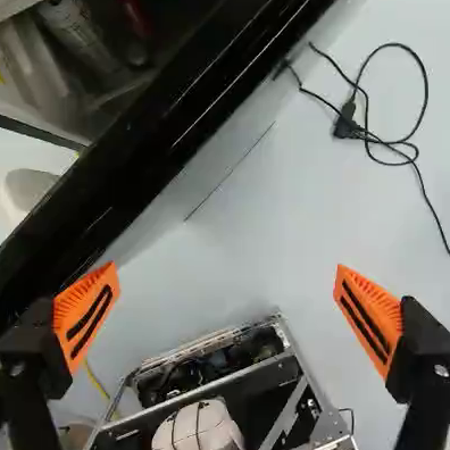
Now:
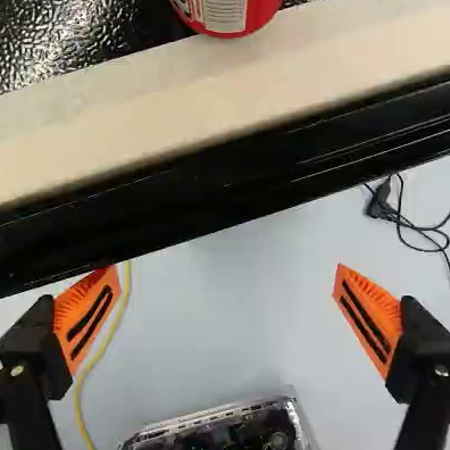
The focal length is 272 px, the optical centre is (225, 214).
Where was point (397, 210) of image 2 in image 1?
[364, 127]
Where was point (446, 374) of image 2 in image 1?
on the gripper
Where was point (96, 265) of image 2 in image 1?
moved
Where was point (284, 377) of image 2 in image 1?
[271, 298]
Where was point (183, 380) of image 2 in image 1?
[176, 316]
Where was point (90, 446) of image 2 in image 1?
[99, 386]
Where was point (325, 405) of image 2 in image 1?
[312, 321]
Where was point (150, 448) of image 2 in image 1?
[152, 377]
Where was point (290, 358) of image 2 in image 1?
[274, 283]
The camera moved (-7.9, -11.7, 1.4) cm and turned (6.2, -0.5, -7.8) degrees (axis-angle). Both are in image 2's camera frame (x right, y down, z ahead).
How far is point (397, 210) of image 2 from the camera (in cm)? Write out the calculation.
In image 1: (364, 127)
Lens distortion: small
With the camera's turn undone = (364, 127) rotated by (-6.2, 0.5, 7.8) degrees = (372, 177)
Shift in y = 177 - 210 = -33 px
Pixels from centre = 177 - 214 = -37 px
Depth = (focal length * move down - pixels from centre * move ahead) / shift = (272 * (-11.7) - (-37) * 1.4) / (-33) = (-3182.4 - (-51.8)) / (-33) = -3130.6 / (-33) = 94.9 cm
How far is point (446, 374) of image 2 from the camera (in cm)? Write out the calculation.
In image 1: it moves with the camera, so can't triangulate
Depth by eye ≈ 10.4 cm
